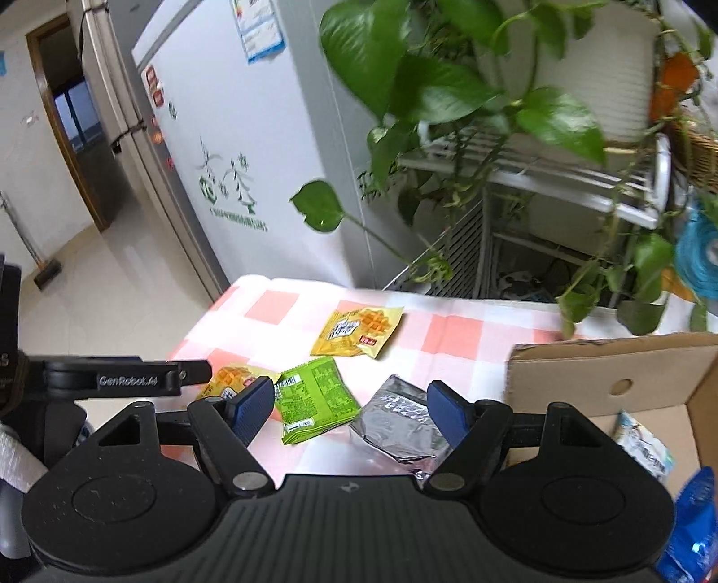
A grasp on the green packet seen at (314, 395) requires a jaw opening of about 6.1 cm.
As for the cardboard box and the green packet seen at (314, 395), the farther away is the green packet.
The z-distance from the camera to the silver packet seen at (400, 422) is 22.4 cm.
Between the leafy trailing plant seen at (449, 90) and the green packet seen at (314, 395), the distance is 25.3 cm.
